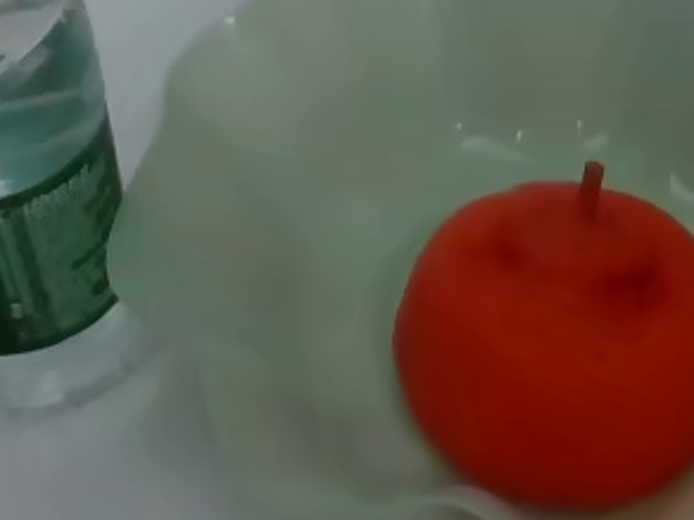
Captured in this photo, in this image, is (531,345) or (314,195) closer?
(531,345)

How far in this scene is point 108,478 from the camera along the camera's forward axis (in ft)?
1.216

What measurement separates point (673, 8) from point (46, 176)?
194 mm

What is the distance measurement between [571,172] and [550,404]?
0.128 metres

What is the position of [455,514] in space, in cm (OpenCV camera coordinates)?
(2.7, 6.4, 36.1)

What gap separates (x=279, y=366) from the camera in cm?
36.4

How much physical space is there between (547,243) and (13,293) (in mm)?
125

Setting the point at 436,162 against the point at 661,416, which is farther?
the point at 436,162

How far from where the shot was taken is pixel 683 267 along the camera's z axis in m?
0.342

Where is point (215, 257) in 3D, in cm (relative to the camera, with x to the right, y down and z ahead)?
(-3.3, -0.1, 36.9)

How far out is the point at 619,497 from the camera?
0.338m

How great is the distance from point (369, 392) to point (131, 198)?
0.260ft

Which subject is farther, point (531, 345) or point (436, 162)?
point (436, 162)

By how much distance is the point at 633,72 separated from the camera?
0.426 m

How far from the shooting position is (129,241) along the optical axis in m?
0.355

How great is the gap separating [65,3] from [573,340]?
0.133m

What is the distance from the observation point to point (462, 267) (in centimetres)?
34.5

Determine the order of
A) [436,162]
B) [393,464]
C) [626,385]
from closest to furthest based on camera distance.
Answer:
[626,385]
[393,464]
[436,162]

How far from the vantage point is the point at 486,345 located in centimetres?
33.2

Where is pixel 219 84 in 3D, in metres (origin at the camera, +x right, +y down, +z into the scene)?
(-0.034, -0.047, 0.394)

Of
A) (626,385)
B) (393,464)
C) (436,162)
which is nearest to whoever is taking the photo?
(626,385)

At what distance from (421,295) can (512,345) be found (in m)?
0.031

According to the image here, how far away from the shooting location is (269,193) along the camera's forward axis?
1.321 ft
